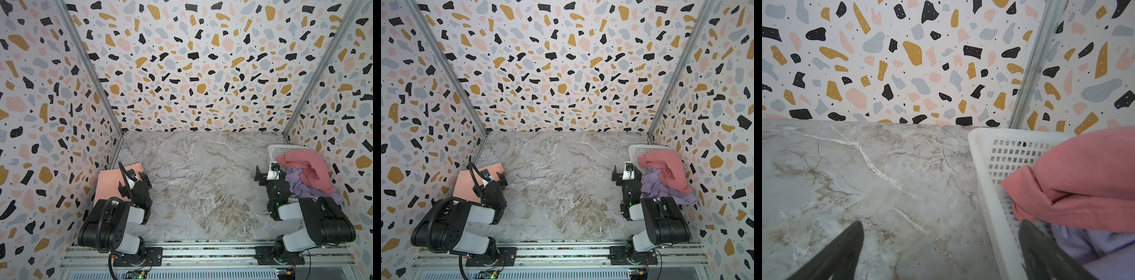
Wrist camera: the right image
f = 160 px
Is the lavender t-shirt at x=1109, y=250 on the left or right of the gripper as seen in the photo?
right
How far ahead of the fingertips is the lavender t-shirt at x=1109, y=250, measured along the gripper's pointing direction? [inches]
1.3 inches
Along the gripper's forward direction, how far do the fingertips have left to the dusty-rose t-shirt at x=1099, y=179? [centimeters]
5.8 centimeters
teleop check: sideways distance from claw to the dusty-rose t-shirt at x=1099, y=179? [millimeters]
right: 157 millimeters
